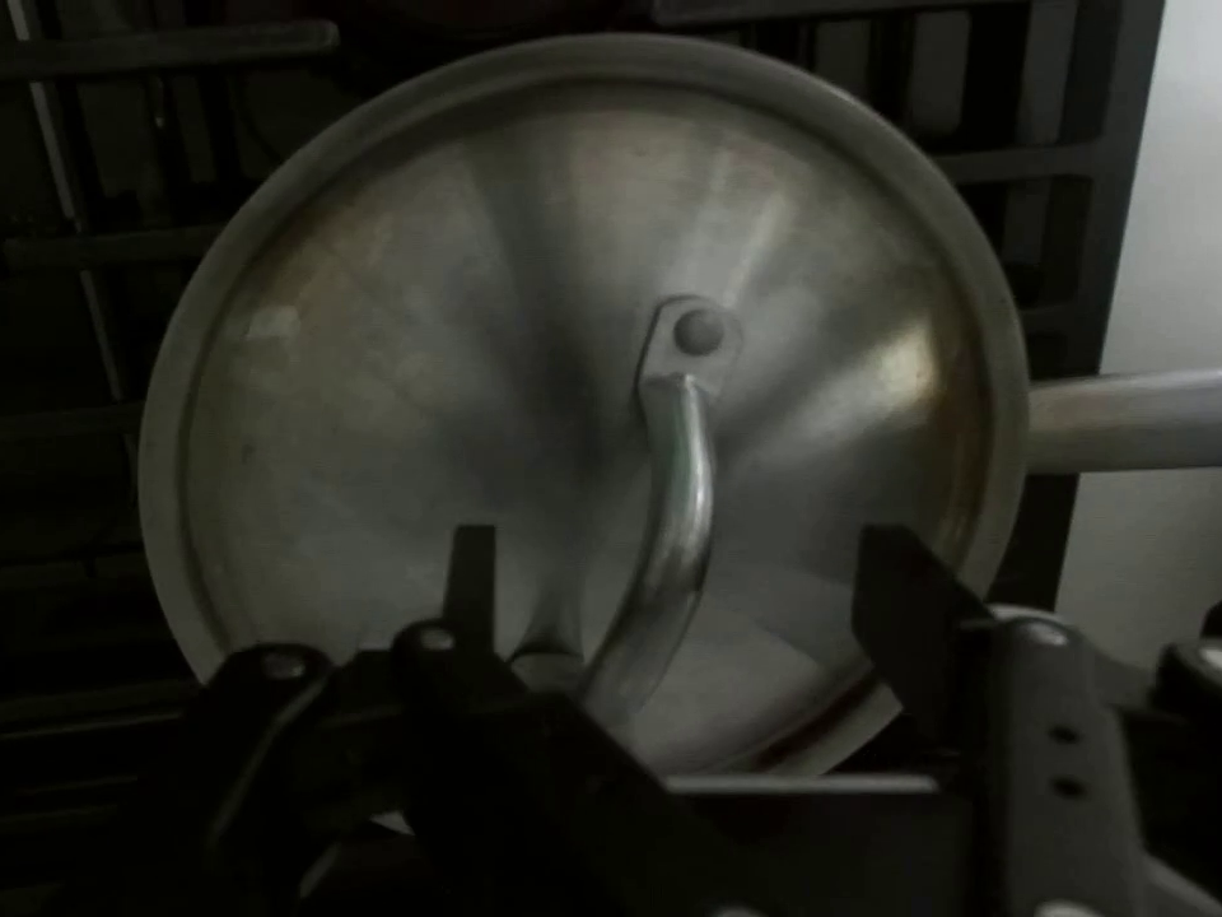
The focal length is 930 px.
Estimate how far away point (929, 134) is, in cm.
29.5
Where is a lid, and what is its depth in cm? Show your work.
Pixel: (591, 176)
Opposite edges: (181, 305), (1021, 474)
Span in the image = √((1021 - 181)² + (474 - 305)²) = 857 px
Actual span ≈ 17.5 cm
Depth = focal length × actual span / span in the image = 930 × 17.5 / 857 = 19.0 cm
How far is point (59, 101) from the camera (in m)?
0.265
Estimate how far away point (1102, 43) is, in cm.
27.3
